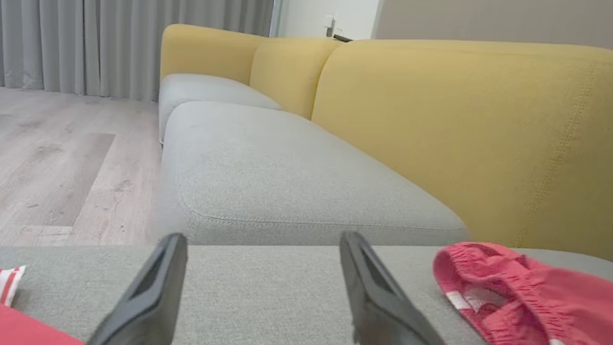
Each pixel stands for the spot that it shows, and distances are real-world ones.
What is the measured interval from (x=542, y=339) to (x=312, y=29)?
255.4 centimetres

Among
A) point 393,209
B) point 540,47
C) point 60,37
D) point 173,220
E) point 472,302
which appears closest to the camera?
point 472,302

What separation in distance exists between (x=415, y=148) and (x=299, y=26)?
2083mm

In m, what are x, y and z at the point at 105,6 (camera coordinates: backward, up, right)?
(-3.048, 1.336, -1.607)

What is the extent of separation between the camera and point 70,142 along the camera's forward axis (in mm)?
1832

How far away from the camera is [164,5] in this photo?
3.21 meters

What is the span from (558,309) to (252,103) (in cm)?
156.1

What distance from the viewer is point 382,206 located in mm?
696

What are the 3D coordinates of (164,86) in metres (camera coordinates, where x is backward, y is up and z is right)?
(-2.265, 0.512, -0.844)

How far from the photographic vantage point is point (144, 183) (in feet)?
4.93

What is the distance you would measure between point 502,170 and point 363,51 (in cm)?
77.2

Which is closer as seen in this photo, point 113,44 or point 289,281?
point 289,281

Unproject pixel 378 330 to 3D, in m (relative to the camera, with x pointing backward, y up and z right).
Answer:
(-0.082, -0.034, 0.016)

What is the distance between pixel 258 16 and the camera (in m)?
3.51

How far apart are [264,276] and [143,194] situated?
1.20 m

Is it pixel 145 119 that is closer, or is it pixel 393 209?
pixel 393 209

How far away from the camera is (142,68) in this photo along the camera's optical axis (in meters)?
3.26

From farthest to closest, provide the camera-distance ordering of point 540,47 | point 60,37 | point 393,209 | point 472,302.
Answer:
point 60,37
point 540,47
point 393,209
point 472,302

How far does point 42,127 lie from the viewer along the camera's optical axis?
1.98m

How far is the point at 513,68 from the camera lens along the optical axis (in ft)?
2.70

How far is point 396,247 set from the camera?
0.47m

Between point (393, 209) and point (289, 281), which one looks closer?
point (289, 281)

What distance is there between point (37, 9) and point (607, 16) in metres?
3.48
